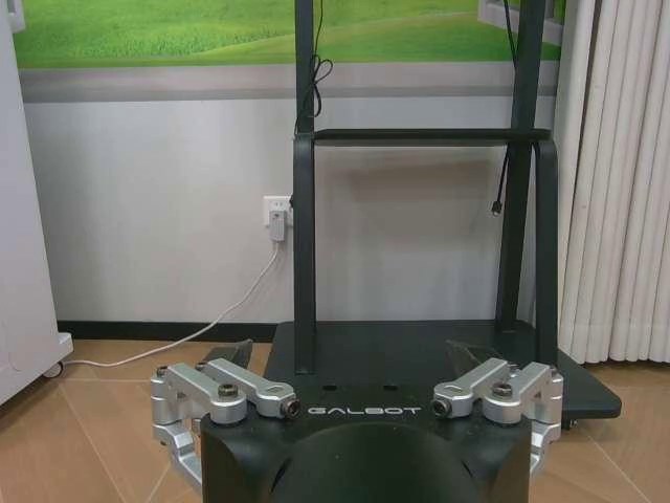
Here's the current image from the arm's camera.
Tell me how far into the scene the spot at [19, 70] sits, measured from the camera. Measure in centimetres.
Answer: I'd estimate 107.8 cm.
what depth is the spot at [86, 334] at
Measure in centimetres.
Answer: Close to 124.2 cm.
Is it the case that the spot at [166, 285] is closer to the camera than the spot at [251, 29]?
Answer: No
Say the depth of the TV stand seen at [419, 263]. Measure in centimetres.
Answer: Estimated at 117.2 cm.
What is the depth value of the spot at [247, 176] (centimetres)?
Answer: Somewhere near 113.0 cm.
